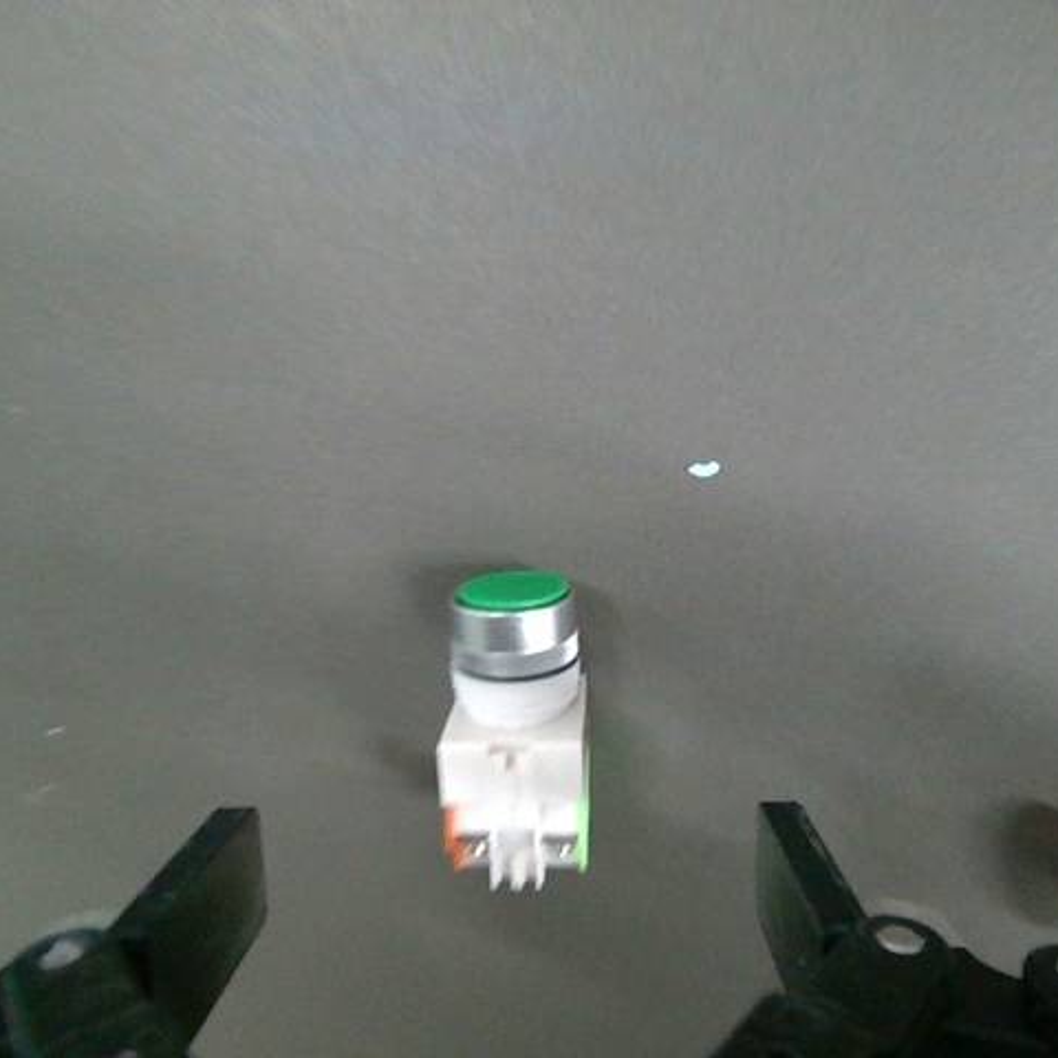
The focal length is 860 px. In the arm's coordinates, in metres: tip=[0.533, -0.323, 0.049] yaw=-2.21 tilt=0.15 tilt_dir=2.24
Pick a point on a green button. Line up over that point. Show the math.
Green button: pixel (512, 708)
Going straight down, the gripper lands at: (520, 814)
Error right in the picture ≈ -0.001 m
Error up in the picture ≈ 0.023 m
Picture right, in the arm's axes = (cos(yaw), sin(yaw)) = (cos(-2.21), sin(-2.21)) = (-0.597, -0.803)
Picture up, in the arm's axes = (-sin(yaw), cos(yaw)) = (0.803, -0.597)
Move = error right · picture right + error up · picture up = -0.001 · (-0.597, -0.803) + 0.023 · (0.803, -0.597) = (0.019, -0.013) m
New position = tip + move = (0.533, -0.323) + (0.019, -0.013) = (0.552, -0.336) m
Length of the move = √(0.019² + (-0.013)²) = 0.023 m
Already lined up (within 0.02 m)? 0.023 ≥ 0.02, so no
